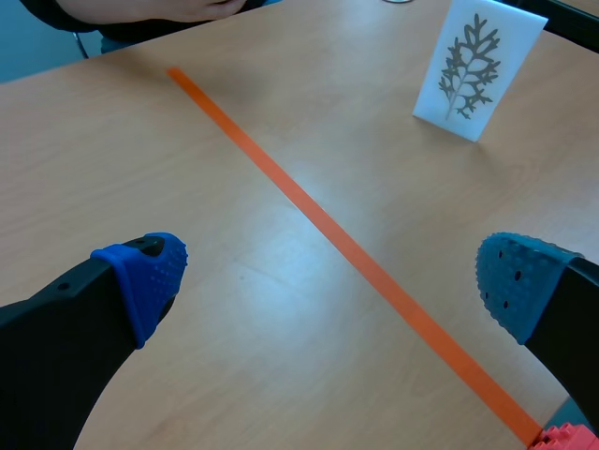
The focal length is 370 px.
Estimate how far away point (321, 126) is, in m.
0.475
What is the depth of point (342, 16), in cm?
65.7
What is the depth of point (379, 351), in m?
0.307
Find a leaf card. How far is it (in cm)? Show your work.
Pixel: (476, 70)
Edge pixels: (435, 47), (511, 80)
Span in pixels = √((511 − 435)² + (80 − 47)²) = 83 px
Physical span ≈ 9.1 cm
Depth = focal length × physical span ÷ span in pixels = 370 × 9.1 ÷ 83 = 40.6 cm
